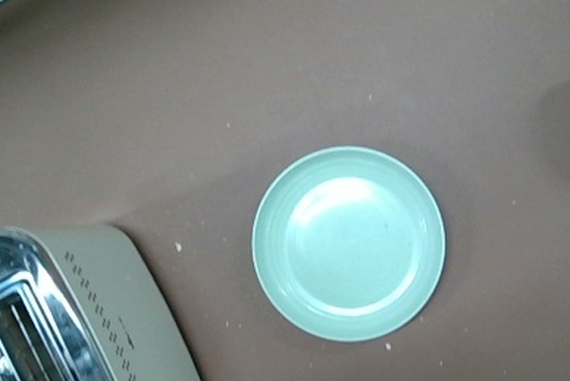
From the viewpoint of this photo, the mint green plate is 59.8 cm away.
From the viewpoint of this photo, the toaster is 46.1 cm away.
The mint green plate has a width of 19.7 cm.
Measured point to point, the toaster at column 44, row 337 and the mint green plate at column 348, row 233 are 30.2 cm apart.
